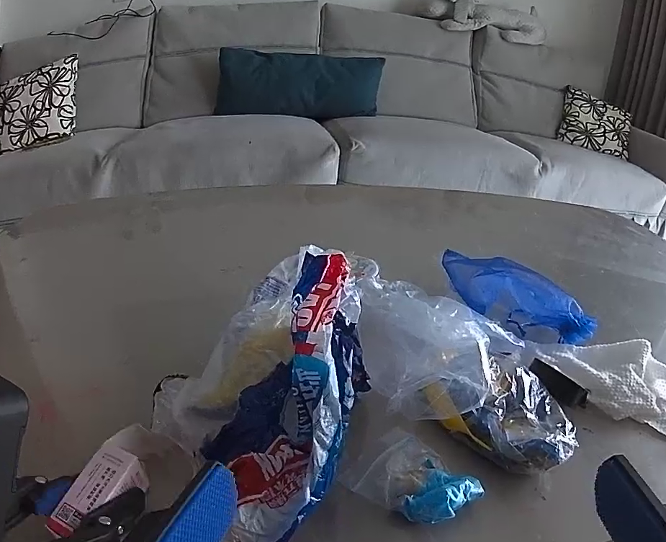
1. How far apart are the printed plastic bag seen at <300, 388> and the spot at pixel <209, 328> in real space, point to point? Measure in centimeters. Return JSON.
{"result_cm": 18.1}
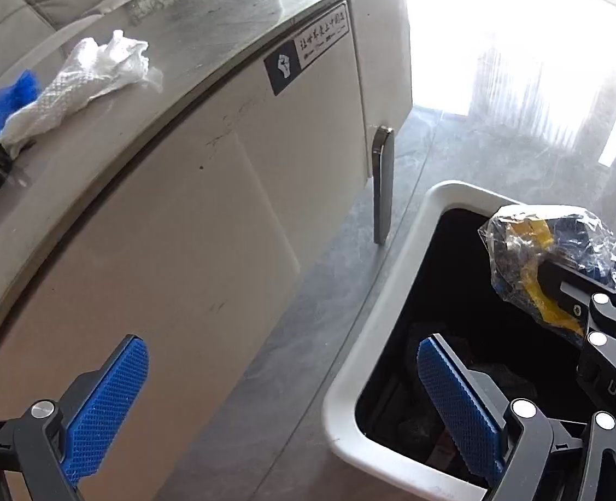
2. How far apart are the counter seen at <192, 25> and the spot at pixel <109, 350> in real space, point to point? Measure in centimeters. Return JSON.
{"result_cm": 24.1}
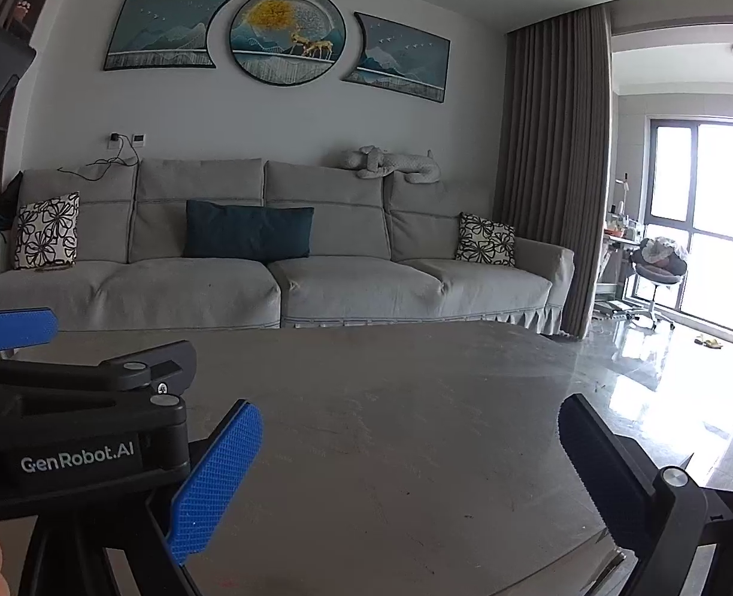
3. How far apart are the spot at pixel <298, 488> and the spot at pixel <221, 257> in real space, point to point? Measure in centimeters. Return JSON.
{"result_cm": 147.3}
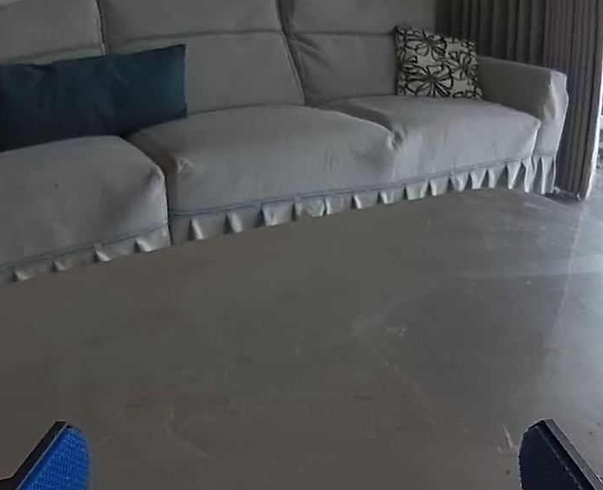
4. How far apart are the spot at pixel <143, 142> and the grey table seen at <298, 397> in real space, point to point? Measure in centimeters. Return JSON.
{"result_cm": 122.4}
